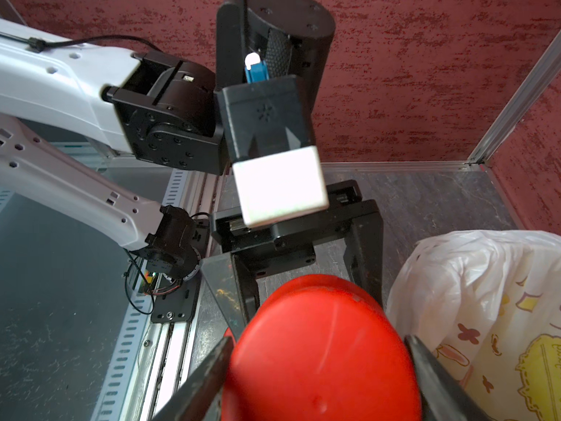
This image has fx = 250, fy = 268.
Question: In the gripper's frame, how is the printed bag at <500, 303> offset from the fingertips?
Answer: 0.161 metres to the right, 0.074 metres down, 0.098 metres forward.

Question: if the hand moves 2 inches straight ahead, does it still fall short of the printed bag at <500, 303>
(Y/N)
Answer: Y.

